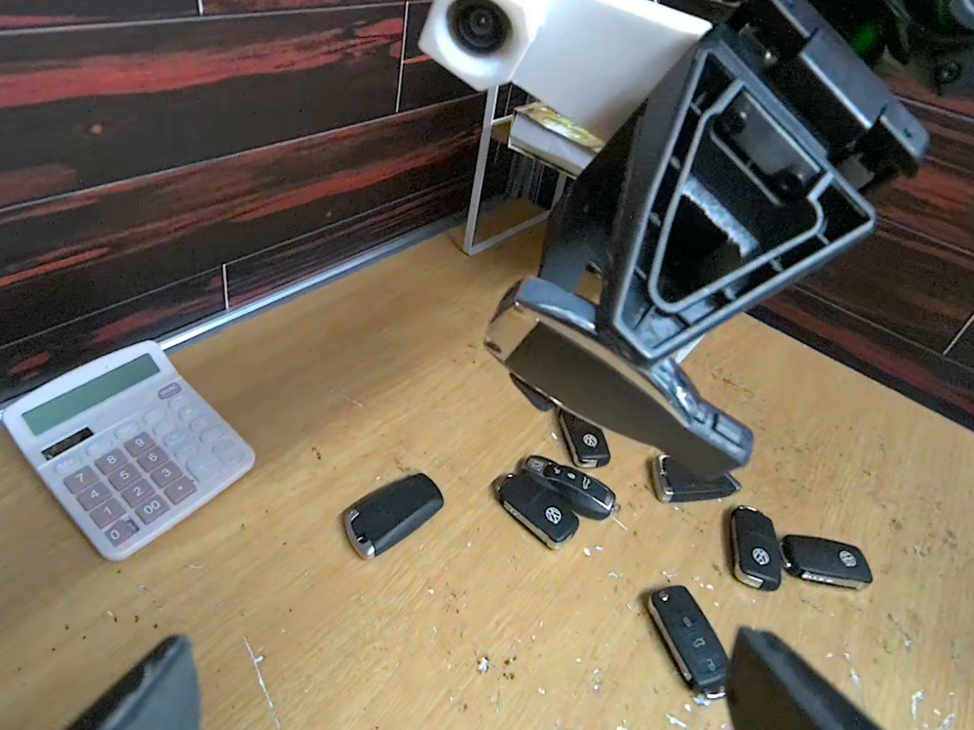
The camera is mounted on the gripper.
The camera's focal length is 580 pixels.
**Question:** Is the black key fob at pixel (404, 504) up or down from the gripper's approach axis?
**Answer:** down

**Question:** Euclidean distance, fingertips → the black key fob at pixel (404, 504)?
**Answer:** approximately 35.5 centimeters

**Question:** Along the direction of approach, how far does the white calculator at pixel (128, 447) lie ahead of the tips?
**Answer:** approximately 29.4 centimeters

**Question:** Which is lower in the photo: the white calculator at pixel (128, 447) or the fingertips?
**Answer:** the fingertips

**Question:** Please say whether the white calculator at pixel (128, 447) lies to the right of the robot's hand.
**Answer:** no

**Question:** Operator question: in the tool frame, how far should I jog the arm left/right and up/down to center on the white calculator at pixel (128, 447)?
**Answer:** left by 24.9 centimeters, down by 18.3 centimeters

